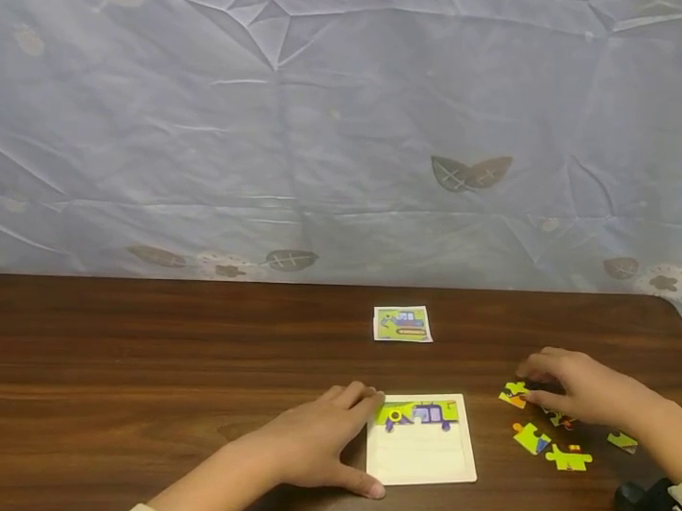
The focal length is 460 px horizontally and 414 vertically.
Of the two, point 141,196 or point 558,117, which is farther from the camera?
point 141,196

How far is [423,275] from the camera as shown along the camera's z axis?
0.657 meters

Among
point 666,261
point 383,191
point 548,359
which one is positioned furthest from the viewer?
point 666,261

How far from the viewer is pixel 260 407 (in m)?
0.517

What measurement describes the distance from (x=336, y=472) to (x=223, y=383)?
19.5 centimetres

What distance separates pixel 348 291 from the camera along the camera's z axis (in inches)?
26.68

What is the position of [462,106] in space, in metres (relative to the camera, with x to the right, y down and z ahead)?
(0.118, -0.162, 0.449)

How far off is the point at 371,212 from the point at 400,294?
0.169 m

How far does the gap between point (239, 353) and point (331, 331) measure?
113 mm

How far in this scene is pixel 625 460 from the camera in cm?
43.5

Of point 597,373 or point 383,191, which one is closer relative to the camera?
point 597,373

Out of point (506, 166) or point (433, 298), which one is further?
point (433, 298)

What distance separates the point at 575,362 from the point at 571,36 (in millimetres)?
346

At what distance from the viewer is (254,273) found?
665 millimetres

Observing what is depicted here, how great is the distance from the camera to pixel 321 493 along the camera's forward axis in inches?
16.84

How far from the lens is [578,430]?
46.8 cm

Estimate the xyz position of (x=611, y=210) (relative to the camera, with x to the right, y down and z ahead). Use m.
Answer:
(0.335, -0.065, 0.533)

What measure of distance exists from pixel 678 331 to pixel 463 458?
0.406m

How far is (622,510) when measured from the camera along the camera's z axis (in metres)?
0.383

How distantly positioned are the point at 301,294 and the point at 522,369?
0.325 metres

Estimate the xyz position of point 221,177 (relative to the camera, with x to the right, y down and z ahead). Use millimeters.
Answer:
(-124, -92, 533)

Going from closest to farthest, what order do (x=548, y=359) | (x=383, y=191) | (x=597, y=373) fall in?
(x=597, y=373) < (x=548, y=359) < (x=383, y=191)

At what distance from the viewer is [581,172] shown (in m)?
0.494
